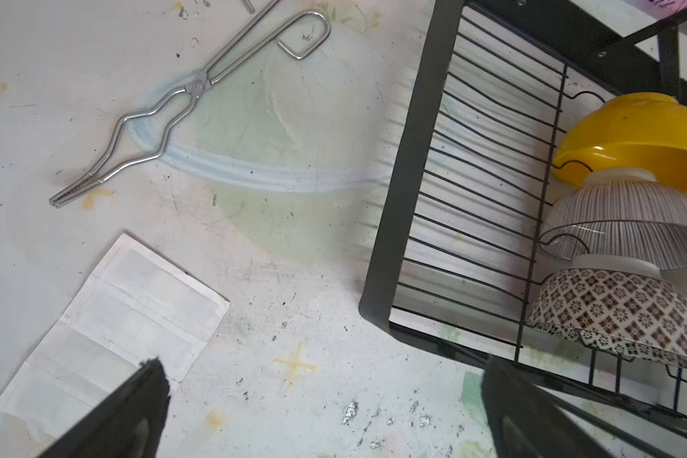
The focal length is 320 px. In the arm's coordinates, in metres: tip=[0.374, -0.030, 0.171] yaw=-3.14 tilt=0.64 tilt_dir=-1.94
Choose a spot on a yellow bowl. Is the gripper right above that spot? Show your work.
Yellow bowl: pixel (645, 132)
Going straight down, the gripper lands at: (269, 296)
Gap right in the image ≈ 0.231 m
Gap up in the image ≈ 0.105 m
Image right, in the arm's axes = (cos(yaw), sin(yaw)) = (cos(-3.14), sin(-3.14)) = (-1.000, -0.002)
Image up, in the arm's axes = (-sin(yaw), cos(yaw)) = (0.002, -1.000)
Move = gap right × image right + gap up × image up = 0.231 × (-1.000, -0.002) + 0.105 × (0.002, -1.000) = (-0.231, -0.105) m
New position = tip + move = (0.374, -0.030) + (-0.231, -0.105) = (0.143, -0.135) m
Distance to move = √((-0.231)² + (-0.105)²) = 0.254 m
Lined up (within 0.02 m)? 0.254 ≥ 0.02, so no
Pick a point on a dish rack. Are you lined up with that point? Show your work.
Dish rack: pixel (524, 62)
Going straight down, the gripper lands at: (269, 296)
Gap right in the image ≈ 0.258 m
Gap up in the image ≈ 0.211 m
Image right, in the arm's axes = (cos(yaw), sin(yaw)) = (cos(-3.14), sin(-3.14)) = (-1.000, -0.002)
Image up, in the arm's axes = (-sin(yaw), cos(yaw)) = (0.002, -1.000)
Move = gap right × image right + gap up × image up = 0.258 × (-1.000, -0.002) + 0.211 × (0.002, -1.000) = (-0.258, -0.212) m
New position = tip + move = (0.374, -0.030) + (-0.258, -0.212) = (0.116, -0.242) m
Distance to move = √((-0.258)² + (-0.212)²) = 0.334 m
Lined up (within 0.02 m)? 0.334 ≥ 0.02, so no
